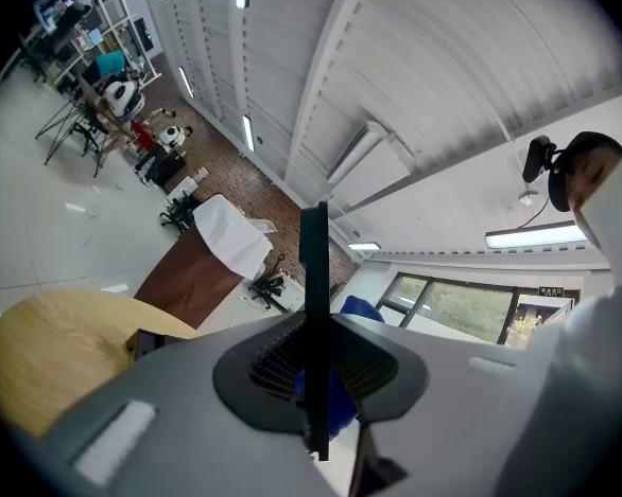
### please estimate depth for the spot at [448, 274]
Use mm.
It's 2309 mm away.

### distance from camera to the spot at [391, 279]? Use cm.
The depth is 368.7 cm.

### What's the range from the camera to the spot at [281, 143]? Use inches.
Estimated at 127.5 in.

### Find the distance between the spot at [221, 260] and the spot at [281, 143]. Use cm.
~354.1 cm

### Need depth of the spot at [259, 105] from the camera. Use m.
That's 2.546 m.

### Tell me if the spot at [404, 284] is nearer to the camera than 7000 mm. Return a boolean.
True

